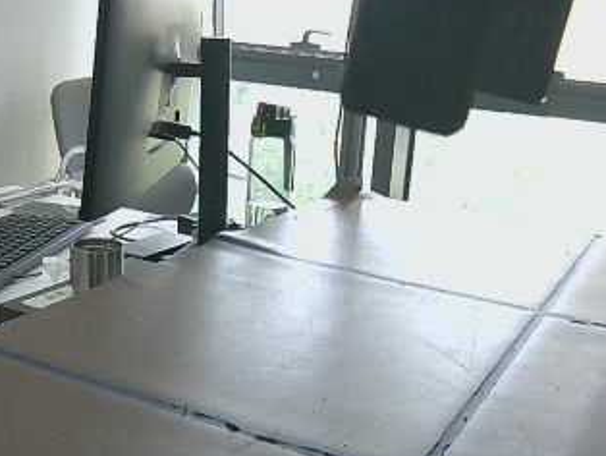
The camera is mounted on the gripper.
1. From the camera, how far is point 159,26?
[A] 669mm
[B] 1141mm
[C] 392mm
B
2. Point 259,447: more than 1100mm from the lens or not?
[A] Yes
[B] No
B
3. What's the length of the vector from point 159,26 to point 371,306?
[A] 941mm
[B] 1860mm
[C] 241mm
[D] 476mm
D
4. How far does point 358,230 lie from the point of view of this shot?
[A] 3872mm
[B] 1214mm
[C] 2169mm
B
